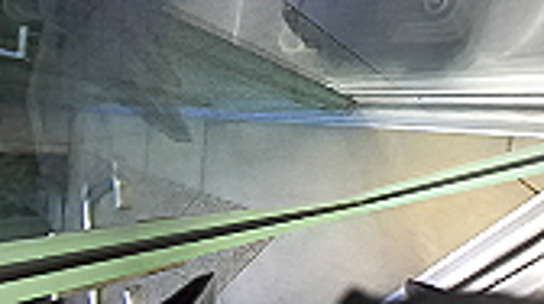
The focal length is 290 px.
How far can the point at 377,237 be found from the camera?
113.9 centimetres

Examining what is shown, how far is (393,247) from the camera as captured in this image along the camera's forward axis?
1080 mm

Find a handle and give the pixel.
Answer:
[85, 211]

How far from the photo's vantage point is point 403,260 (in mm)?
1054

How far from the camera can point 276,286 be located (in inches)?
59.95

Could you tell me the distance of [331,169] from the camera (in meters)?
1.249

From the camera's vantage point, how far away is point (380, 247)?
1.125 metres

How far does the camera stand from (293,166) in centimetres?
138.6
